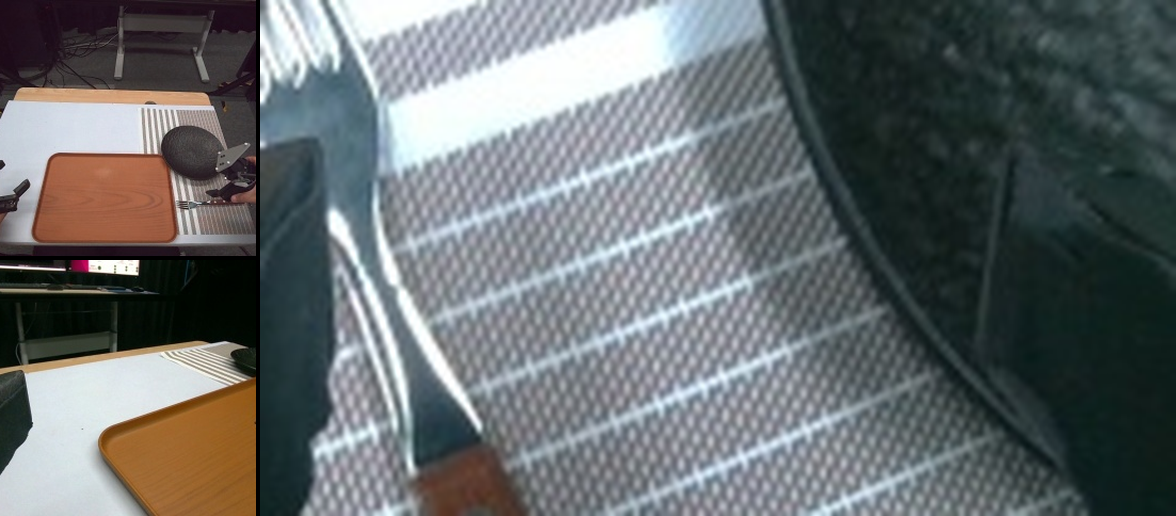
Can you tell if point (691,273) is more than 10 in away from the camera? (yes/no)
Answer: No
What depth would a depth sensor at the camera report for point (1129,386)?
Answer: 3.4 in
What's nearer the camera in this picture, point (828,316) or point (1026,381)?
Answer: Point (1026,381)
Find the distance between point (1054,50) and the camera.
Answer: 7.2 in
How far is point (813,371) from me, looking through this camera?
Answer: 7.2 in
